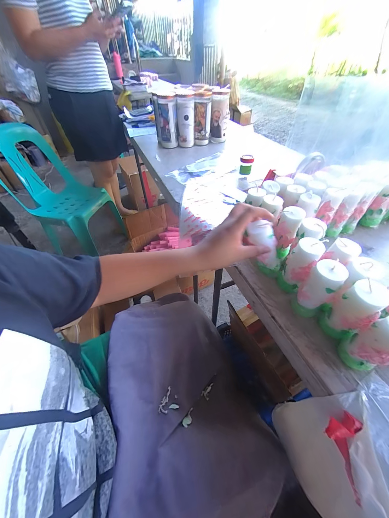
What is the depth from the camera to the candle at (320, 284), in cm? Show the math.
Edge pixels: (339, 262), (296, 312)
Physical size across the view ≈ 10.0 cm
Size in the image = √((339 - 296)² + (312 - 262)²) = 66 px
Focal length ≈ 200 px
Distance = focal length × physical size / size in the image = 200 × 10.0 / 66 = 30.3 cm
